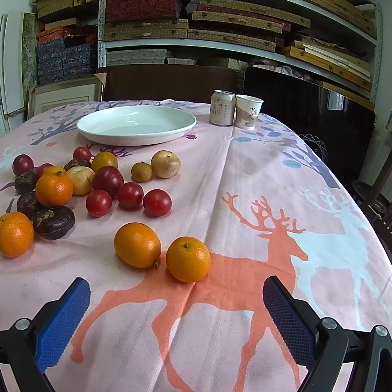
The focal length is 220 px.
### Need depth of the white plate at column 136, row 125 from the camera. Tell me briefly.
0.469 metres from the camera.

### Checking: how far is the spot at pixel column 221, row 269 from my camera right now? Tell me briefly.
About 0.178 metres.

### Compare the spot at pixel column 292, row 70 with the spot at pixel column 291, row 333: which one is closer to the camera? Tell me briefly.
the spot at pixel column 291, row 333

